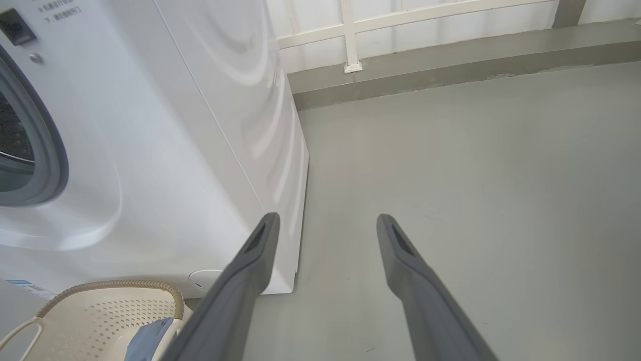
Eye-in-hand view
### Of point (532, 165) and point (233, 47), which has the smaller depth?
point (233, 47)

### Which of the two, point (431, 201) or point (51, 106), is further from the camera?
point (431, 201)

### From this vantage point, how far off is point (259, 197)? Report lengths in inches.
13.2

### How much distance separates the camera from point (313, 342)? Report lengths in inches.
14.4

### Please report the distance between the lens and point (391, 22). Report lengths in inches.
32.5

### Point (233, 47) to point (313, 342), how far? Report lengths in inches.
17.0

